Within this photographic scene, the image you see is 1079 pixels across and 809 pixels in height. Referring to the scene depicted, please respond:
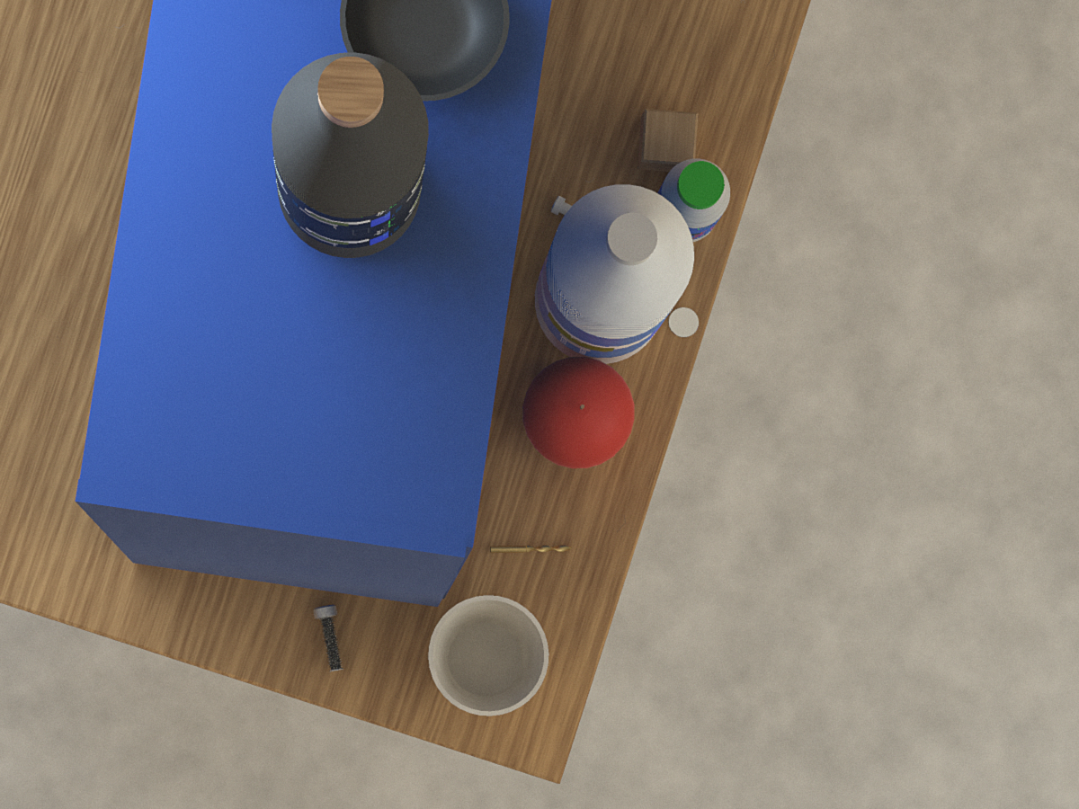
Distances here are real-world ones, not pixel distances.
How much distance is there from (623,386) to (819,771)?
98.1 centimetres

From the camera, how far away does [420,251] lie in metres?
2.121

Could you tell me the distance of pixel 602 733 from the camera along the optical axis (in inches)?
139.93

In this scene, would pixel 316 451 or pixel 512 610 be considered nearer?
pixel 316 451

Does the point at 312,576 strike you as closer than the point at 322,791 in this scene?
Yes

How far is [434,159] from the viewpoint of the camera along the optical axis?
212.6 centimetres

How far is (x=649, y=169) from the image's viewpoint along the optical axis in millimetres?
2722

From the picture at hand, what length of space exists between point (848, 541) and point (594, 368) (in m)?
0.969

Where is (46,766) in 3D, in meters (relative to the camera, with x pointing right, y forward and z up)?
(-0.434, 3.527, -0.318)

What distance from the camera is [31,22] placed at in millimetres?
2715

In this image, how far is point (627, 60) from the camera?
8.966 feet

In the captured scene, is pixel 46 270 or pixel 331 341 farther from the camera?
pixel 46 270

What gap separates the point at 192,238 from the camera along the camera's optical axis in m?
2.116

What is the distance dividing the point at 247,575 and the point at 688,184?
38.6 cm

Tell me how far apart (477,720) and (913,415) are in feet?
3.295

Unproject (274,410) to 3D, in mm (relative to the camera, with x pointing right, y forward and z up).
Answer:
(-139, 2109, -3)

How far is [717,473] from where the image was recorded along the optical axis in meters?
3.581
